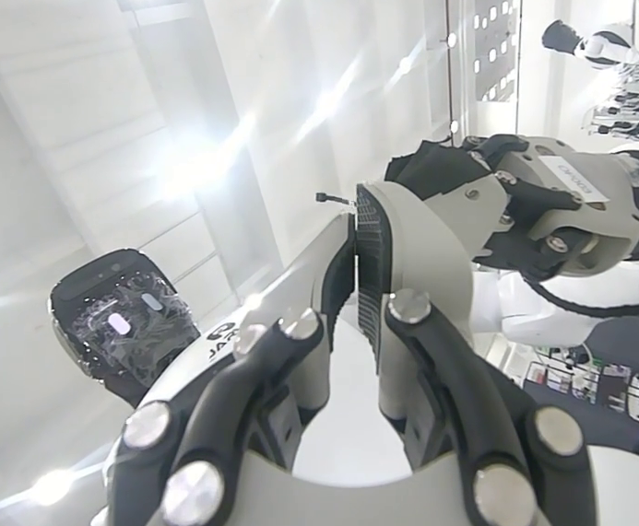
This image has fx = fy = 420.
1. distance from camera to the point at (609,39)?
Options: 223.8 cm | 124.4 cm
223.8 cm
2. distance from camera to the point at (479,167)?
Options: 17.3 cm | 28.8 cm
17.3 cm
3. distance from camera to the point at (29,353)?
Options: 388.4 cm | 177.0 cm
388.4 cm
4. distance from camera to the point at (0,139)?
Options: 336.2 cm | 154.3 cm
336.2 cm
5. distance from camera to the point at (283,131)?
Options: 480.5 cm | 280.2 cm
480.5 cm
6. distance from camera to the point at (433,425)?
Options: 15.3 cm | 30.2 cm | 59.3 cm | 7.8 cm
7.8 cm
